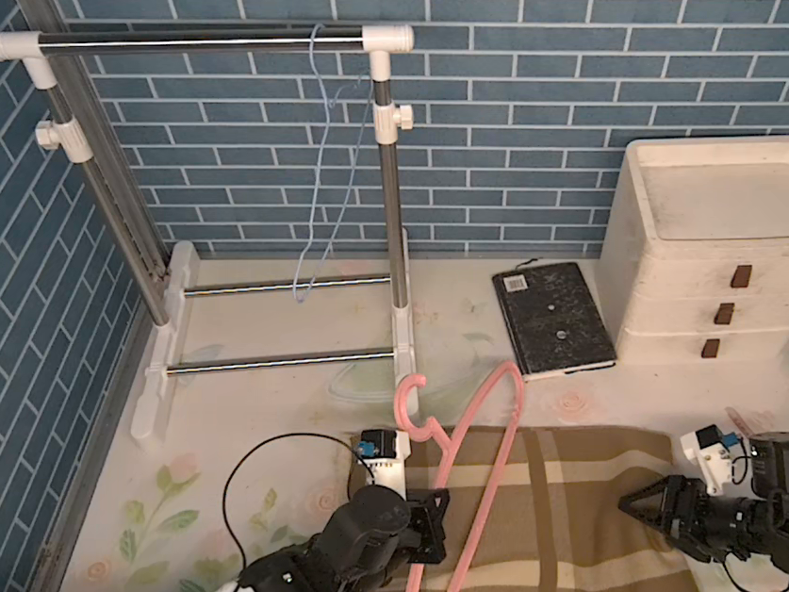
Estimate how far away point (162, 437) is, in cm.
99.8
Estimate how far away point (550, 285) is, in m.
1.167
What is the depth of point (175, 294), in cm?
112.6
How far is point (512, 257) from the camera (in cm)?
125.7
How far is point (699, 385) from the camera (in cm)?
106.6
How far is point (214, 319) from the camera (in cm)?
114.1
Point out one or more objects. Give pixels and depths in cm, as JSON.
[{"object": "white drawer cabinet", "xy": [711, 249], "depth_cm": 90.7}, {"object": "metal clothes rack", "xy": [169, 285], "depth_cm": 114.2}, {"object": "black notebook", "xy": [555, 323], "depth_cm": 111.2}]
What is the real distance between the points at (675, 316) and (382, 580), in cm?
57.3
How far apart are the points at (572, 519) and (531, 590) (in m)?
0.111
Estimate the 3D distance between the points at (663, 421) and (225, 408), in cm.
66.1
